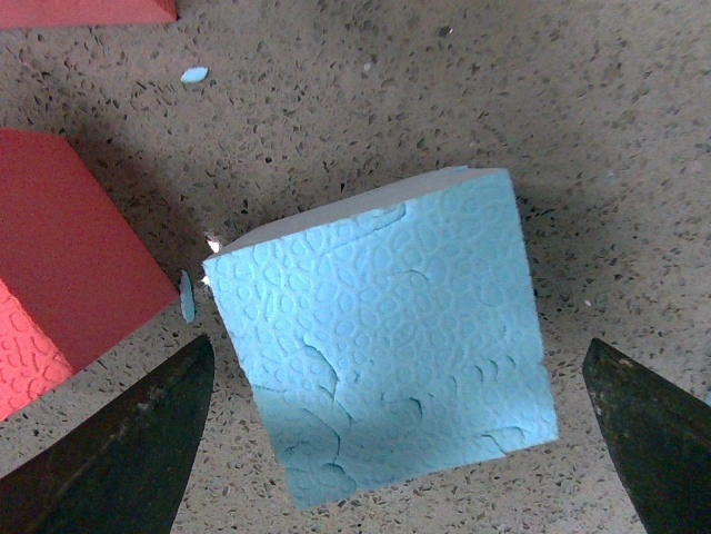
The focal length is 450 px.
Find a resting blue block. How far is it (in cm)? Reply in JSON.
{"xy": [379, 308], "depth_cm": 8.4}
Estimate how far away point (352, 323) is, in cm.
8.4
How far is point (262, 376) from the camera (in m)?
0.086
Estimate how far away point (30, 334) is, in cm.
8.2
